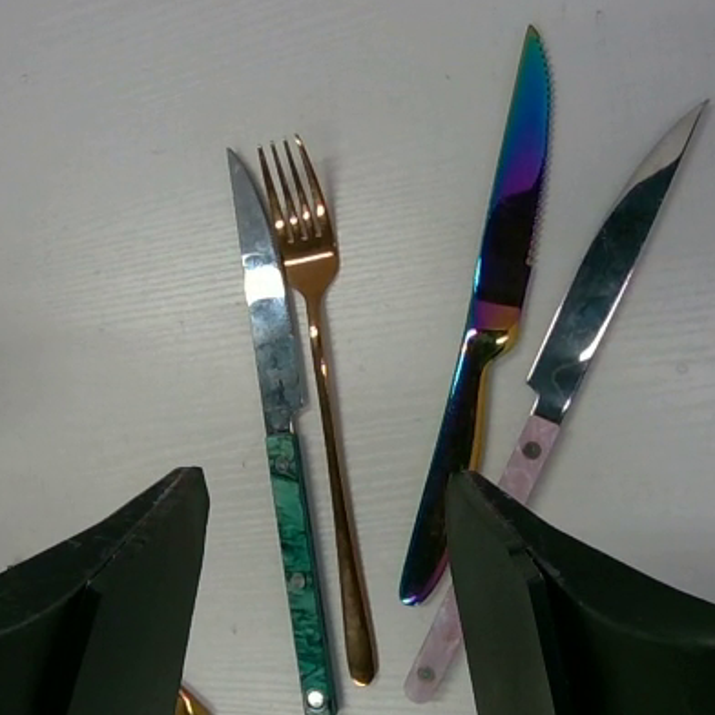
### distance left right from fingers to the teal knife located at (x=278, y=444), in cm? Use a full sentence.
Seen from the wrist camera, the teal knife located at (x=278, y=444) is offset from the fingertips by 1.8 centimetres left.

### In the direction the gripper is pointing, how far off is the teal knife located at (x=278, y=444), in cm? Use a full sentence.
Measured along the approach axis, the fingertips are short of the teal knife located at (x=278, y=444) by 8.8 centimetres.

